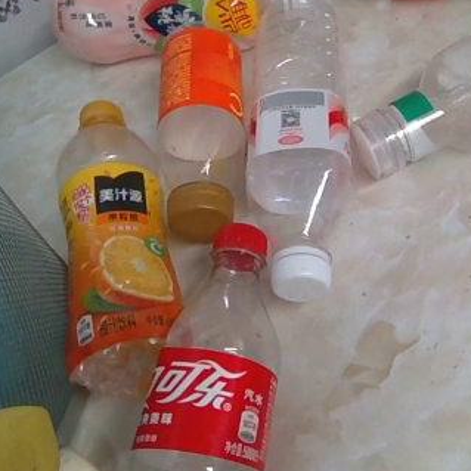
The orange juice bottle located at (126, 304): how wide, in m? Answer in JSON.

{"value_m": 0.052}

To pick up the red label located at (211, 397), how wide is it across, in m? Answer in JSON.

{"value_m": 0.055}

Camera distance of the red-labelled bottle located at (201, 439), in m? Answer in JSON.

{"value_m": 0.241}

